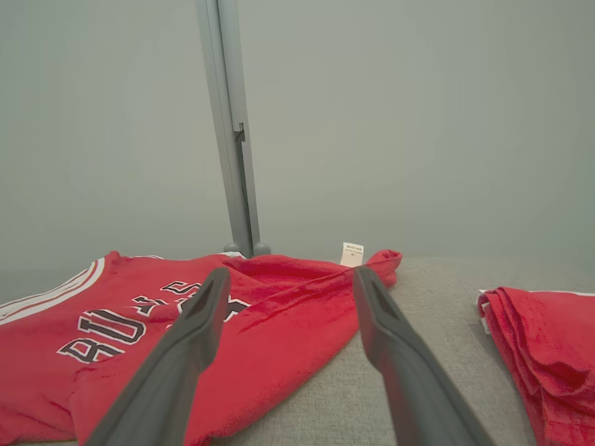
nearest pick (the folded red garment near (583, 347), the spot at (538, 271)): the folded red garment near (583, 347)
nearest pick (the spot at (208, 87), the spot at (436, 384)): the spot at (436, 384)
nearest pick (the spot at (395, 394), the spot at (177, 88)): the spot at (395, 394)
